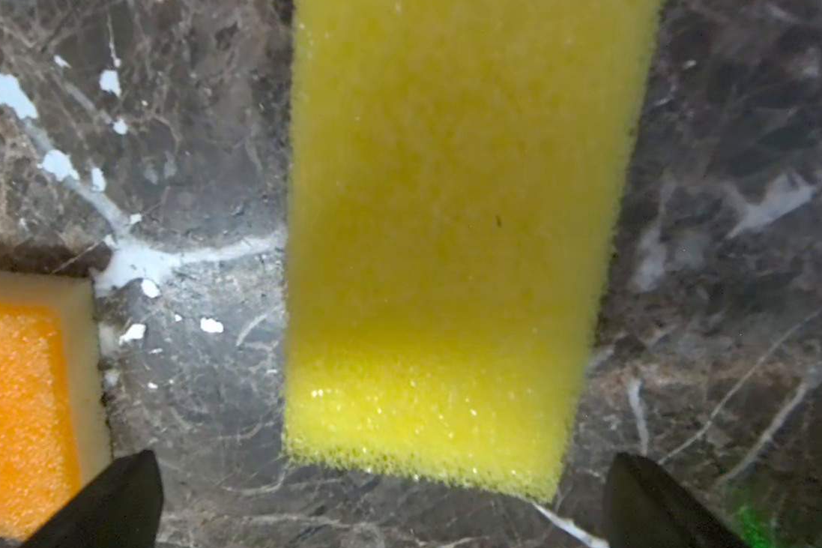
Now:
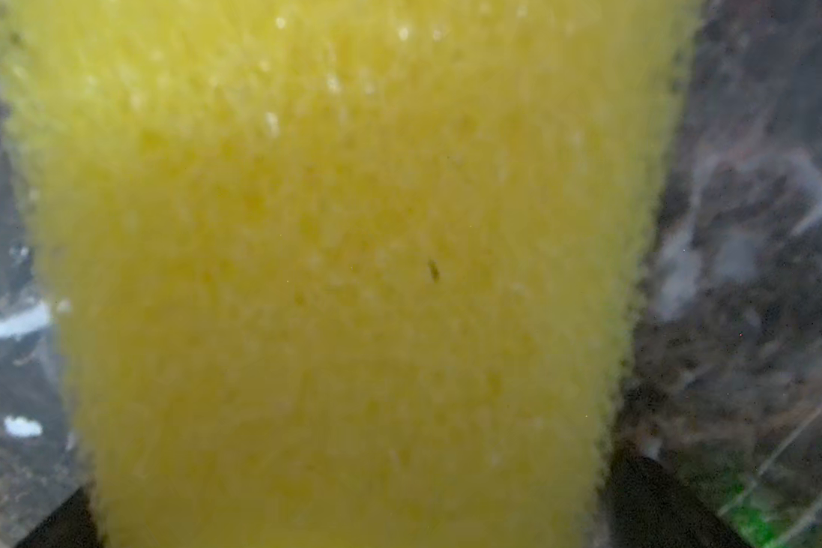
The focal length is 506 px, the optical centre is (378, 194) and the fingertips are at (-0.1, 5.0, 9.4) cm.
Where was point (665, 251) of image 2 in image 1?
[642, 242]
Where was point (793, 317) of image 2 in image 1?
[730, 296]
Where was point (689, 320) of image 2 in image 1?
[659, 292]
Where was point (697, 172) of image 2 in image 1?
[663, 191]
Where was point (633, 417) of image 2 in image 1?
[620, 361]
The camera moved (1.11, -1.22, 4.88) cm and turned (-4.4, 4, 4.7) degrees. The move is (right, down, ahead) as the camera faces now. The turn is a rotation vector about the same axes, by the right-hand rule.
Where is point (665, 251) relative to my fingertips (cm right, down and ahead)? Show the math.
Match in image 1: (642, 242)
Lens distortion: small
Without the rotation = (642, 242) rotated by (4.4, -4, -4.7) degrees = (599, 183)
Disparity in y = 183 - 251 = -68 px
Pixels from centre = 183 - 194 = -11 px
Depth = (focal length * move down - pixels from centre * move ahead) / disparity = (506 * (-1.22) - (-11) * 4.88) / (-68) = (-617.32 - (-53.68)) / (-68) = -563.64 / (-68) = 8.3 cm
Right of the camera = (x - centre x) * depth / focal length = (665 - 378) * 8.3 / 506 = 4.7 cm
Down from the camera = (y - centre y) * depth / focal length = (251 - 194) * 8.3 / 506 = 0.9 cm
Offset = (right, down, depth) - fingertips = (4.7, 0.9, 8.3) - (-0.1, 5.0, 9.4) = (4.8, -4.1, -1.1) cm
Is that point where the fingertips would close? no
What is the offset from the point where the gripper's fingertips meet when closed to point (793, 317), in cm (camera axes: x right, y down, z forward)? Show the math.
Match in image 1: (730, 296)
Lens distortion: small
Without the rotation = (730, 296) rotated by (4.4, -4, -4.7) degrees = (682, 226)
Disparity in x = 682 - 793 = -111 px
Pixels from centre = 682 - 378 = 304 px
Depth = (focal length * move right - pixels from centre * move ahead) / disparity = (506 * 1.11 - 304 * 4.88) / (-111) = (561.66 - 1483.52) / (-111) = -921.86 / (-111) = 8.3 cm
Right of the camera = (x - centre x) * depth / focal length = (793 - 378) * 8.3 / 506 = 6.8 cm
Down from the camera = (y - centre y) * depth / focal length = (317 - 194) * 8.3 / 506 = 2.0 cm
Offset = (right, down, depth) - fingertips = (6.8, 2.0, 8.3) - (-0.1, 5.0, 9.4) = (6.9, -3.0, -1.1) cm
Is that point where the fingertips would close? no
